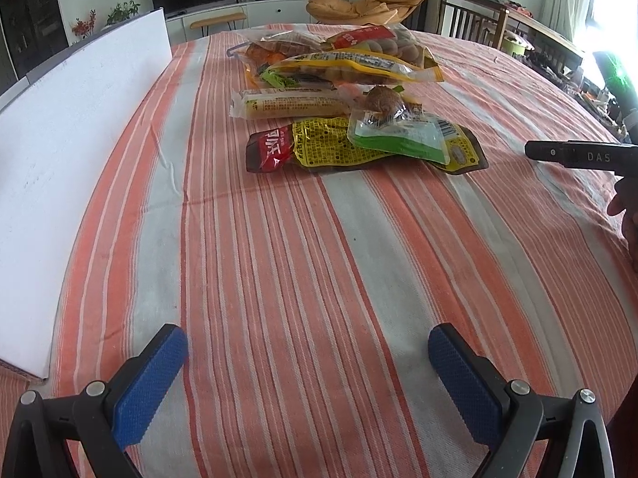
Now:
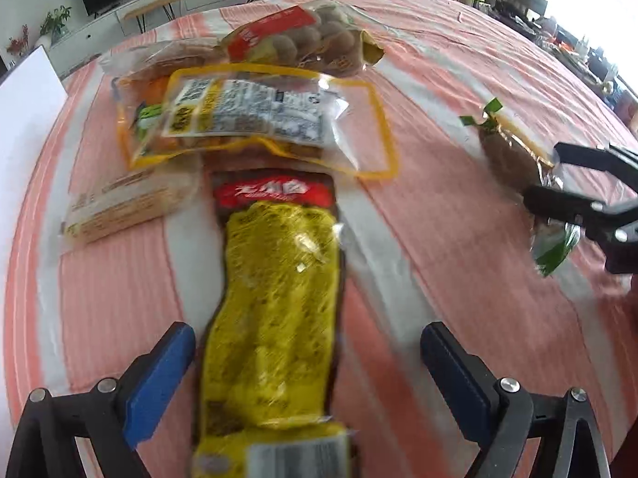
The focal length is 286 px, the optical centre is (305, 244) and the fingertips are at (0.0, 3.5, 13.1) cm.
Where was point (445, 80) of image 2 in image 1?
[479, 93]
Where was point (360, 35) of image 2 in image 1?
[423, 51]
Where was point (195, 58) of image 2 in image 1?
[304, 47]
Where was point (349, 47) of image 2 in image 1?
[415, 58]
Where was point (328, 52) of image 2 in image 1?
[401, 57]
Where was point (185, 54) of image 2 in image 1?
[299, 41]
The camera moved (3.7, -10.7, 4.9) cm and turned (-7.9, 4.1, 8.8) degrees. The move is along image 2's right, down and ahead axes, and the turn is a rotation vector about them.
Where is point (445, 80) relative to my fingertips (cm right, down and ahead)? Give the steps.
In image 1: (479, 93)
Lens distortion: too large to triangulate
Depth ~ 20.5 cm
Right of the camera ~ 12.7 cm
Down from the camera ~ -14.9 cm
From the fingertips = (right, down, depth) - fingertips = (12.7, -14.9, 20.5) - (0.0, 3.5, 13.1) = (12.7, -18.4, 7.4) cm
Would the fingertips close on that exact spot? no
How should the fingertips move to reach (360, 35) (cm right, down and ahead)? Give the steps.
In image 1: (423, 51)
Lens distortion: too large to triangulate
Depth ~ 16.9 cm
Right of the camera ~ 4.1 cm
Down from the camera ~ -15.7 cm
From the fingertips = (right, down, depth) - fingertips = (4.1, -15.7, 16.9) - (0.0, 3.5, 13.1) = (4.1, -19.2, 3.8) cm
Would the fingertips close on that exact spot? no
